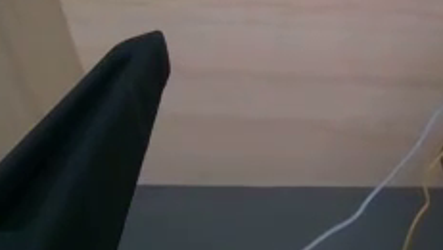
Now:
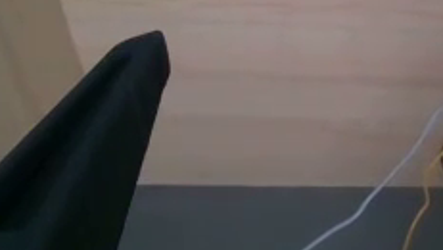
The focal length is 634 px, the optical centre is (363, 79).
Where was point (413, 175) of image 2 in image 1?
[412, 176]
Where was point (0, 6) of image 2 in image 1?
[0, 6]
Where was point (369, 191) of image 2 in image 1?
[368, 191]
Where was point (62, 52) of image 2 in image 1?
[62, 52]
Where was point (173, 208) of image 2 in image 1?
[173, 208]
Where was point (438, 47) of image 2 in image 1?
[437, 47]
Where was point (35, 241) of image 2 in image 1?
on the gripper
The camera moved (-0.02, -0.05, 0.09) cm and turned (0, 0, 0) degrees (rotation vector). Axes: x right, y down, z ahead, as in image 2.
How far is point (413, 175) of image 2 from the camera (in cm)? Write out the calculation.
Match in image 1: (412, 176)
Lens distortion: small
With the camera's turn undone = (412, 176) rotated by (0, 0, 0) degrees = (412, 176)
Disparity in x = 412 - 413 = -1 px, too small to triangulate
Depth by eye ≈ 125.7 cm
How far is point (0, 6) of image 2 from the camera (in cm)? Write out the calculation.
Match in image 1: (0, 6)
Lens distortion: small
With the camera's turn undone = (0, 6) rotated by (0, 0, 0) degrees = (0, 6)
Disparity in x = 0 - 0 = 0 px, too small to triangulate
Depth by eye ≈ 75.4 cm
